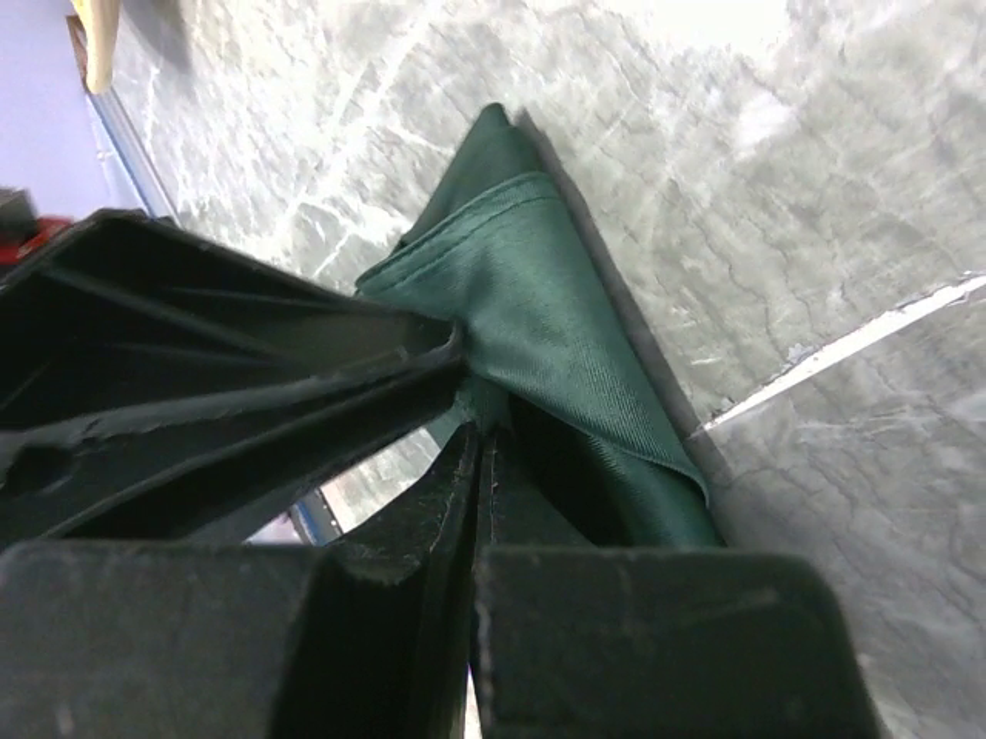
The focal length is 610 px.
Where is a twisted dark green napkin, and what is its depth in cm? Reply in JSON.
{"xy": [495, 260], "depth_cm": 14.0}
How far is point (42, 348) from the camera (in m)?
0.112
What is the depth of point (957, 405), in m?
0.089
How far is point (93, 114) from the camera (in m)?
0.589
